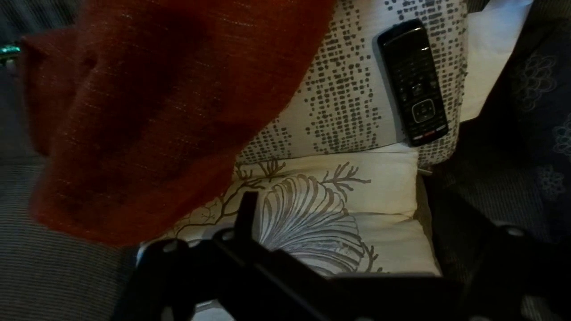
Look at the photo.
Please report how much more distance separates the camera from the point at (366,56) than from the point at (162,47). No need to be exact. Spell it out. seven centimetres
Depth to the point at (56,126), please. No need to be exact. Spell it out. forty-three centimetres
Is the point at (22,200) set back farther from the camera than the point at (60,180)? yes
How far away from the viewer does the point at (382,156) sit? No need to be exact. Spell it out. forty-five centimetres
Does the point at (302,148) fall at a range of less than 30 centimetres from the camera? no
